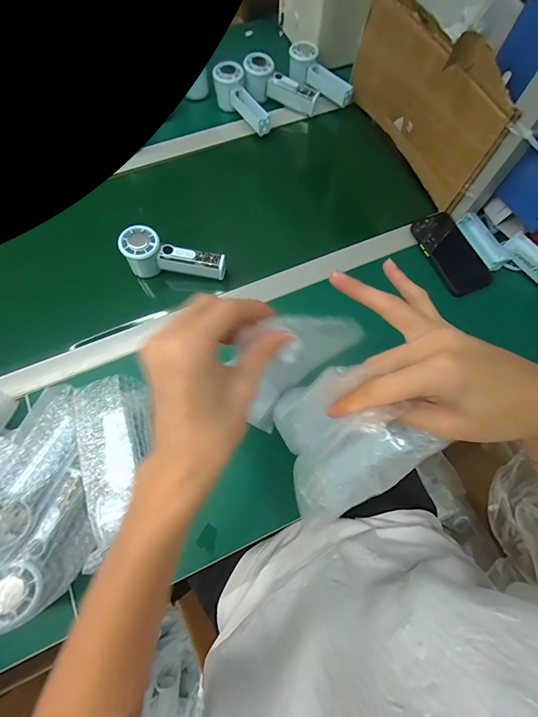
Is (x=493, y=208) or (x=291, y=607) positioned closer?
(x=291, y=607)

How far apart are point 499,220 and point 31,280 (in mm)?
899

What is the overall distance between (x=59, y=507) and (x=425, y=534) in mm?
467

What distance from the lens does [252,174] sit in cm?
67.9

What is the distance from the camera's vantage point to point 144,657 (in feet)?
0.76

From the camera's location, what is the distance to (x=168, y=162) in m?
0.67

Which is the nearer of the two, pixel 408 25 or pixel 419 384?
pixel 419 384

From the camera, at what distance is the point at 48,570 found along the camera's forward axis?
356mm

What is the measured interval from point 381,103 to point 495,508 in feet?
2.93

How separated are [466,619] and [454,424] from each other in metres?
0.15

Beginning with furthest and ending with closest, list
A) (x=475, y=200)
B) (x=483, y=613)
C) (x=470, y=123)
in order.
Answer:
(x=475, y=200) > (x=470, y=123) > (x=483, y=613)

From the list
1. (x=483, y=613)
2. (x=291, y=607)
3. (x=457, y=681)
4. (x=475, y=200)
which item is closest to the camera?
(x=457, y=681)

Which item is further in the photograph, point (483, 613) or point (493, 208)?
point (493, 208)

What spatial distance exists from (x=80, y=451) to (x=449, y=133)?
67.7 centimetres

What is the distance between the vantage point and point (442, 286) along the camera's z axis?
55.1cm

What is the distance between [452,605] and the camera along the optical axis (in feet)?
0.86

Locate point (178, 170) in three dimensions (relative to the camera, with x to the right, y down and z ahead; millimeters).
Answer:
(-182, -380, 682)

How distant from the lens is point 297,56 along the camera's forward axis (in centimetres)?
64.9

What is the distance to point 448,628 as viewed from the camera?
9.64 inches

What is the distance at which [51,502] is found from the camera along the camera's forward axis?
1.234 feet

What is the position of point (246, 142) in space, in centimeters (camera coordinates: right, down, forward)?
(-4.3, -41.2, 64.2)

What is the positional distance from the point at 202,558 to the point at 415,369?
352 millimetres

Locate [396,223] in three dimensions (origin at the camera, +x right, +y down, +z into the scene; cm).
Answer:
(25.6, -27.2, 67.9)
